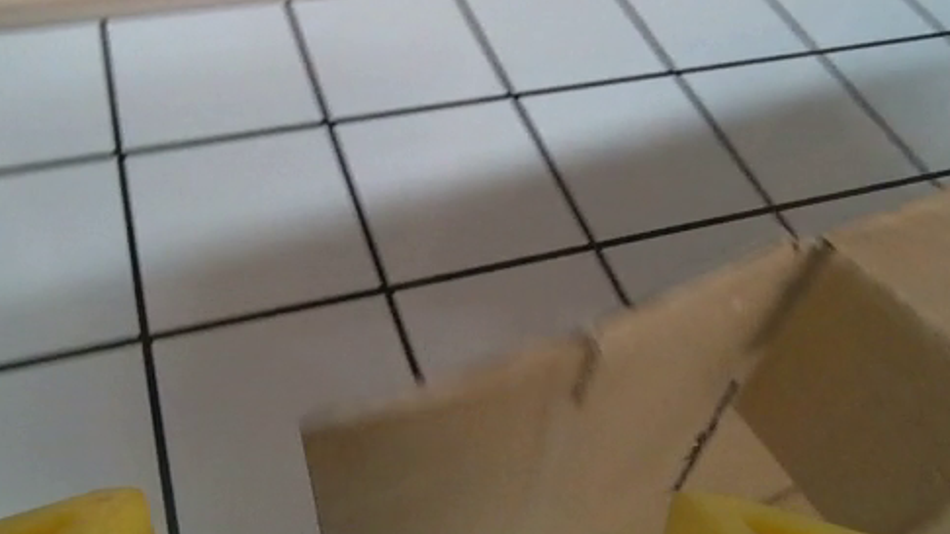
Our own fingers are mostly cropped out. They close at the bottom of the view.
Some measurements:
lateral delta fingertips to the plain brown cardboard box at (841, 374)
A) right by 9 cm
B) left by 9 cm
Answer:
A) right by 9 cm
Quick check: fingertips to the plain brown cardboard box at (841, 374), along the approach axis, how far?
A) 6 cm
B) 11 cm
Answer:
A) 6 cm
